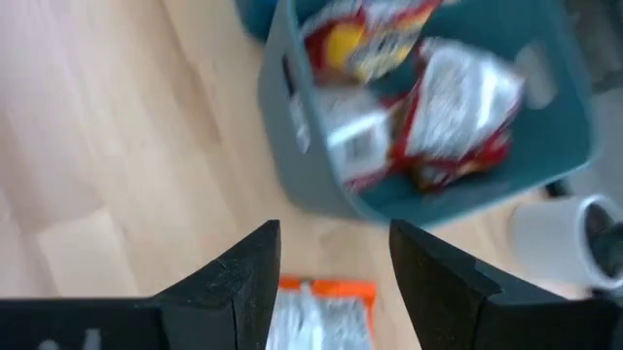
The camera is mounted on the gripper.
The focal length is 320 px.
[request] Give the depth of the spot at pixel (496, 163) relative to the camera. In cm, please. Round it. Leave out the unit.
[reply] 29
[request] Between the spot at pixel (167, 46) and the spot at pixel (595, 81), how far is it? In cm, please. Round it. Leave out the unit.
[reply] 275
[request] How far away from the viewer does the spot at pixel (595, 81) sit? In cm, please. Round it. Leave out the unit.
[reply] 206
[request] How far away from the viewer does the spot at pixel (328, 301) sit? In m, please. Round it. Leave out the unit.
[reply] 0.25
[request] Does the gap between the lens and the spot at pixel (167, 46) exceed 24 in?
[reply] no
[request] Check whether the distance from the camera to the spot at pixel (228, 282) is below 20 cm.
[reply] yes
